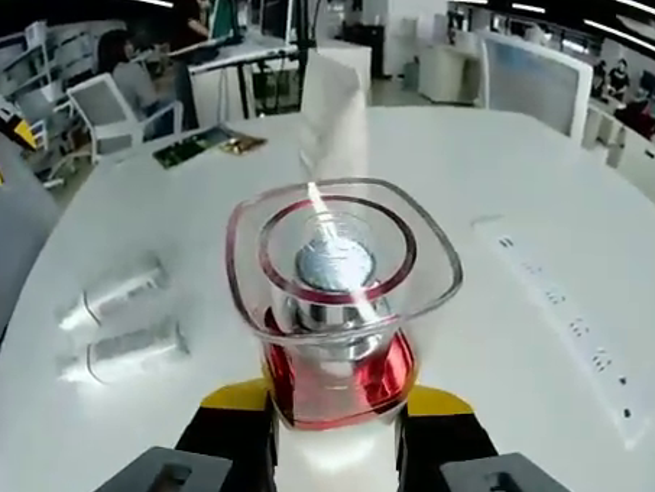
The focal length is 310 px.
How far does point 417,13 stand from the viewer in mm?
3289

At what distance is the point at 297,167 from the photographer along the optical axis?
1.358ft

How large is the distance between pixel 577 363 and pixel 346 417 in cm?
24.1

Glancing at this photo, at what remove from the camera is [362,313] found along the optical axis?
0.073m

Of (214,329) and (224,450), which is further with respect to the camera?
(214,329)

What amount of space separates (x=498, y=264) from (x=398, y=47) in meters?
4.489

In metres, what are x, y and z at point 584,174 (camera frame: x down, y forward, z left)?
(-0.148, 0.455, -0.532)

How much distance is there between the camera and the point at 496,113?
27.24 inches

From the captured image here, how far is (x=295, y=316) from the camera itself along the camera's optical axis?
0.076 meters

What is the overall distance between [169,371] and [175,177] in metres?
0.307

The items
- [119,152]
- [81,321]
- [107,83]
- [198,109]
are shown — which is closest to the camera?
[81,321]

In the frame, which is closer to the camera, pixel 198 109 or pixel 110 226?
pixel 110 226

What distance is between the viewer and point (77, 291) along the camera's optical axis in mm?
242

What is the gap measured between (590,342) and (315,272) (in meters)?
0.286

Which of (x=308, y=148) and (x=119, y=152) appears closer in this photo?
(x=308, y=148)

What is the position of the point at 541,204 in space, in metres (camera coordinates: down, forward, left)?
(-0.059, 0.359, -0.306)

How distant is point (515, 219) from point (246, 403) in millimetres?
366

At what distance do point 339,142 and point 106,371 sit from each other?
0.215 meters

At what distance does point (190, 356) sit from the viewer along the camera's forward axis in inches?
8.00

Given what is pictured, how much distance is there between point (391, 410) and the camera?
3.10 inches

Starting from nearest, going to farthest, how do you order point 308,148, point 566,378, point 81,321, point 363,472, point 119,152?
1. point 308,148
2. point 363,472
3. point 566,378
4. point 81,321
5. point 119,152

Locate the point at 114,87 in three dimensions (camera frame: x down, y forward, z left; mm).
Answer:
(-720, 1009, 978)

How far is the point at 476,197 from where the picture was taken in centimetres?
36.3
